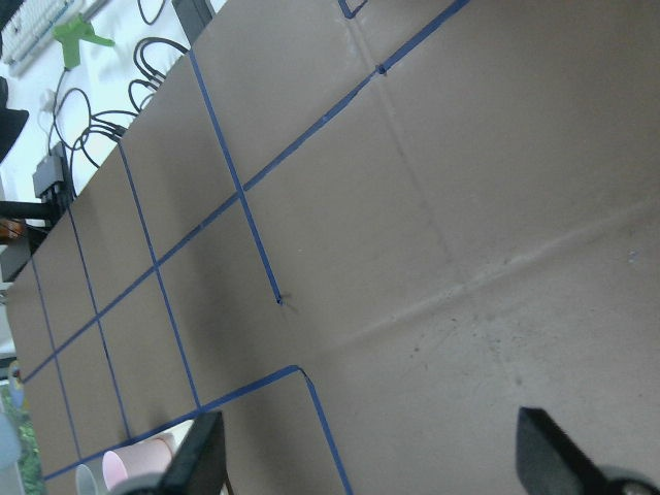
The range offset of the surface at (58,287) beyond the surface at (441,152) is 0.569 meters.
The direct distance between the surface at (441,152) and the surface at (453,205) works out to 0.053 meters.
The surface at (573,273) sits 0.392 meters from the camera.
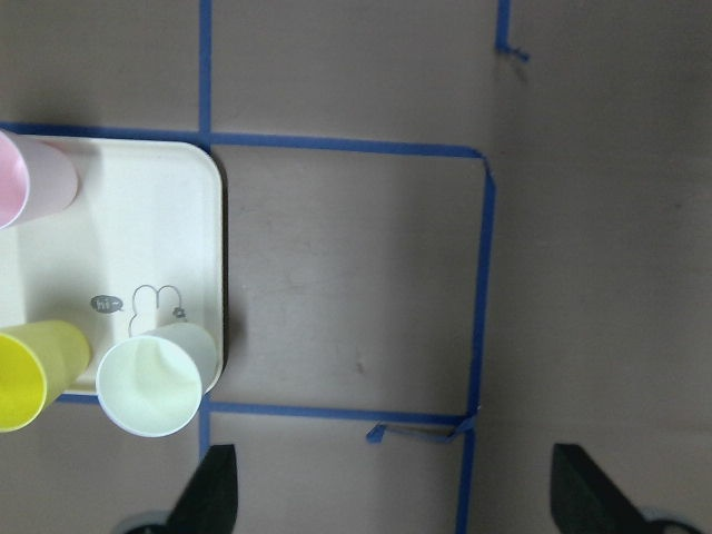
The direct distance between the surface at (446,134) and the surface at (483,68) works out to 0.059 meters.
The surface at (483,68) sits 0.417 meters from the camera.
